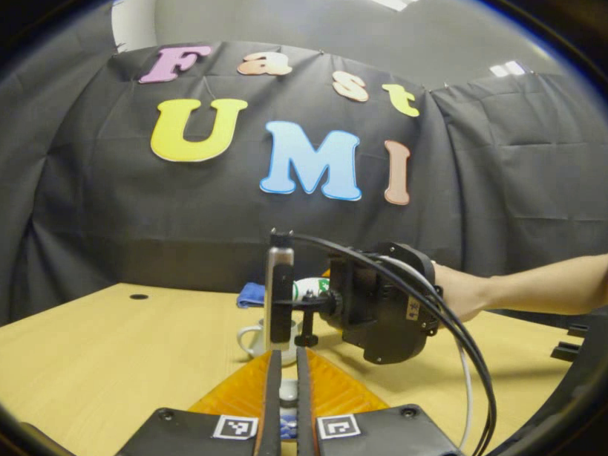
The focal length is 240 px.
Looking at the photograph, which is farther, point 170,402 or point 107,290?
point 107,290

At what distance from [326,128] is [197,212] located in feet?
2.06

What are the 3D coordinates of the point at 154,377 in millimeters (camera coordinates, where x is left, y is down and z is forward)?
(200, 225, 209)

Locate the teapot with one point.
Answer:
[263, 339]

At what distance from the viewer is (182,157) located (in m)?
0.74

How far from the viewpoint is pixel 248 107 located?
2.721ft

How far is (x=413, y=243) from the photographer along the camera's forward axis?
95.9 cm

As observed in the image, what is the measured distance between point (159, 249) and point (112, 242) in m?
0.20

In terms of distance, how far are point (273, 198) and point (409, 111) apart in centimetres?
94.2

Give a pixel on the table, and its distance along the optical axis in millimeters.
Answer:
[105, 361], 202 millimeters

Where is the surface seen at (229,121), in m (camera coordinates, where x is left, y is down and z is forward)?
(0.271, -0.471, 0.794)

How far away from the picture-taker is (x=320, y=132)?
88.9cm

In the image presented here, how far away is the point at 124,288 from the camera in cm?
62.1

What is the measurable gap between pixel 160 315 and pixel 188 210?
1.361ft

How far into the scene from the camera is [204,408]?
0.186 feet

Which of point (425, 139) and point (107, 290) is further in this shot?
point (425, 139)

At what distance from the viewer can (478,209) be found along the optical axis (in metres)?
0.87

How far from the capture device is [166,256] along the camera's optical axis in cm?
70.7

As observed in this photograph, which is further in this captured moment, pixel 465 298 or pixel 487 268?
pixel 487 268
